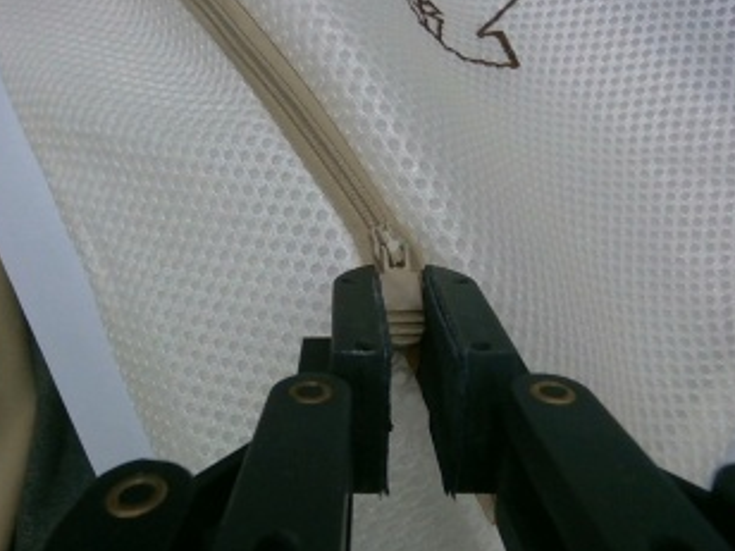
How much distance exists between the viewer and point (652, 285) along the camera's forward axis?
0.488ft

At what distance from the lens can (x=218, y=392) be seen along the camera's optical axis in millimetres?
108

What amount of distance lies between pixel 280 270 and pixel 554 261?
7.5 cm

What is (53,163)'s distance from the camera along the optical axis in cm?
14.5

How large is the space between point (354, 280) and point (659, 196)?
4.50 inches

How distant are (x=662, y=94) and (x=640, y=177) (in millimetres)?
29

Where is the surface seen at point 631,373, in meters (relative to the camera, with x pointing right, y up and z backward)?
(0.069, -0.025, -0.136)

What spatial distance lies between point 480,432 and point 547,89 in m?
0.133

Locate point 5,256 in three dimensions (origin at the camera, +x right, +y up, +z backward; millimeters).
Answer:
(-103, 5, -145)

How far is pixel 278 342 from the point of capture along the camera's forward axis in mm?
108

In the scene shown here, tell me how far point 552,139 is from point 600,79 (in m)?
0.028

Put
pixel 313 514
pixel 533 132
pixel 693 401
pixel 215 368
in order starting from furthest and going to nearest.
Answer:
pixel 533 132, pixel 693 401, pixel 215 368, pixel 313 514

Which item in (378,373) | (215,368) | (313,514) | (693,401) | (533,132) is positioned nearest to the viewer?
(313,514)

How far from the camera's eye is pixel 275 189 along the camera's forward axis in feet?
0.381

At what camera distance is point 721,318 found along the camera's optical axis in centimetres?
14.3

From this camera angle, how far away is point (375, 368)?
0.248ft

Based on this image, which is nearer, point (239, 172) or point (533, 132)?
point (239, 172)

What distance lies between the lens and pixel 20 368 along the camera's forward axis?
204 millimetres

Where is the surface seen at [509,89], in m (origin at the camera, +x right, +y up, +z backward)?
(0.046, 0.060, -0.169)

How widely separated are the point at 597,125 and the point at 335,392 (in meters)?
0.140

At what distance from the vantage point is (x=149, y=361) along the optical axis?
0.390 feet

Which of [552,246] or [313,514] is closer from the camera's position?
[313,514]

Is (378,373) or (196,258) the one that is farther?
(196,258)
